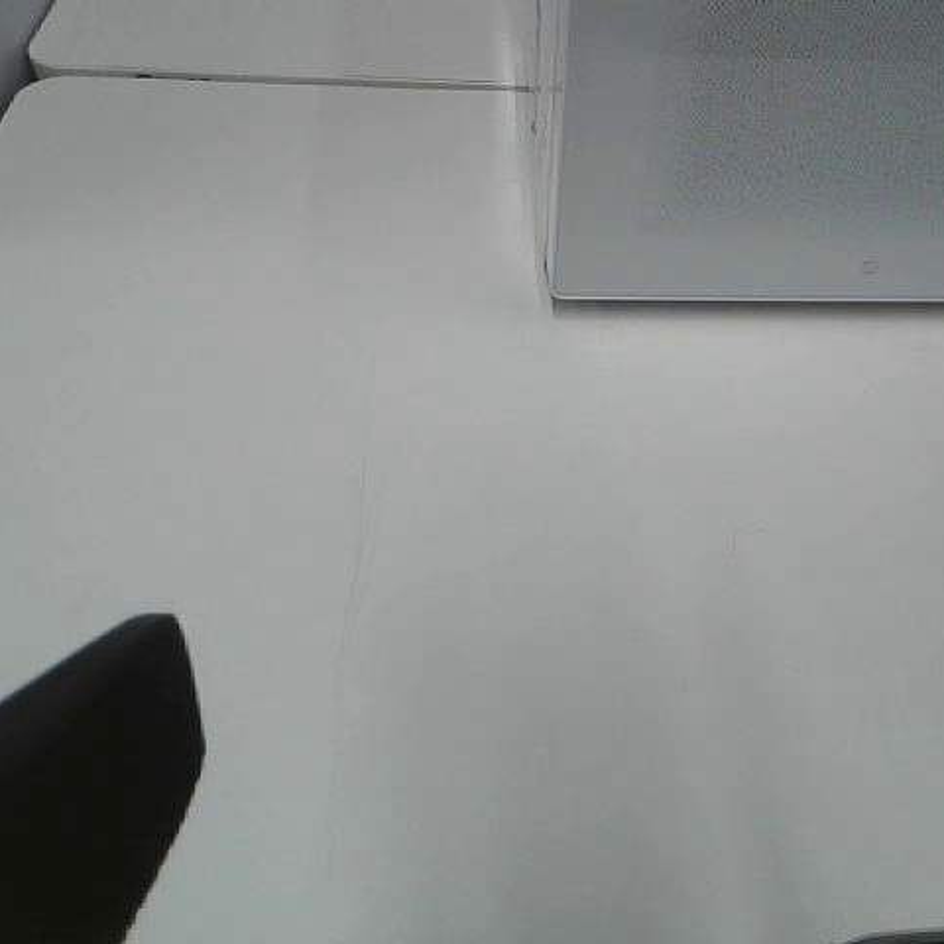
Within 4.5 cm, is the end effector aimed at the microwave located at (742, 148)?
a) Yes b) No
b
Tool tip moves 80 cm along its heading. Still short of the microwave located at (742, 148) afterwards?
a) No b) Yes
a
